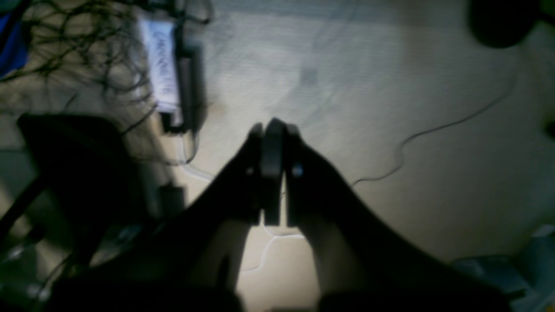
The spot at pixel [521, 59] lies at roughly 28 cm from the camera.
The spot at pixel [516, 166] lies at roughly 36 cm from the camera.
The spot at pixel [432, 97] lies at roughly 31 cm from the camera.
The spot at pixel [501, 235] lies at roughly 45 cm from the camera.
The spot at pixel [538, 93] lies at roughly 30 cm from the camera.
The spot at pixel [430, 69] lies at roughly 29 cm from the camera.
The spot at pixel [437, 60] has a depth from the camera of 28 cm.
